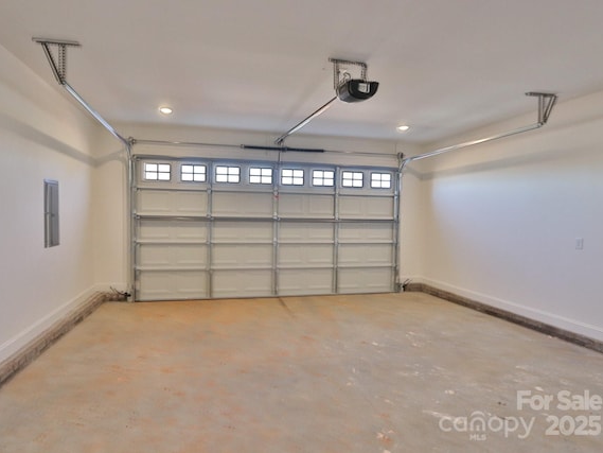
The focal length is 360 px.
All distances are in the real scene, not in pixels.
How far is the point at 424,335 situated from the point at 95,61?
4365 mm

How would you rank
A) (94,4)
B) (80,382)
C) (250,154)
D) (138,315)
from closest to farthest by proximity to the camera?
(94,4) → (80,382) → (138,315) → (250,154)

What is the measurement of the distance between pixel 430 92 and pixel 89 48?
3298 mm

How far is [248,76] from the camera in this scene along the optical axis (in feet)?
11.3

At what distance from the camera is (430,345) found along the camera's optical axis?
389 cm

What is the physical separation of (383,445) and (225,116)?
4.18 m

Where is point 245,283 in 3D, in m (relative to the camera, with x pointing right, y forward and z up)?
(-0.94, 5.95, -0.96)

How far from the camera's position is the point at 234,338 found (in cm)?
392

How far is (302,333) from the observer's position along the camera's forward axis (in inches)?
164

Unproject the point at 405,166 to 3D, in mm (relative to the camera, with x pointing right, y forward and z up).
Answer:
(1896, 6642, 1106)

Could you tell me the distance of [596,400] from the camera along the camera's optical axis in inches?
110

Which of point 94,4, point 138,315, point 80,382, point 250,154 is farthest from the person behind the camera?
point 250,154

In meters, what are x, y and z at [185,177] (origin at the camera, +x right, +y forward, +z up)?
(-1.85, 5.66, 0.78)

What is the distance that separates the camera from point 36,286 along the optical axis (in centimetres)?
349

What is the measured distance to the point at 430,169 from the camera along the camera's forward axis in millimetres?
6558

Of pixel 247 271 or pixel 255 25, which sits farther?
pixel 247 271

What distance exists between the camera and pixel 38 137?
137 inches

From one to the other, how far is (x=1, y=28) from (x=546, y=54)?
13.8 feet

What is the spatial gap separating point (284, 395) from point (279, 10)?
272cm

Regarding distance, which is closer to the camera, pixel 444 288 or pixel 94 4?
pixel 94 4

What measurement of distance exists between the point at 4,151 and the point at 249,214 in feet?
11.4

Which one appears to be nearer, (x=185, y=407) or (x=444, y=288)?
(x=185, y=407)

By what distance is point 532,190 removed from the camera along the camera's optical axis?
181 inches
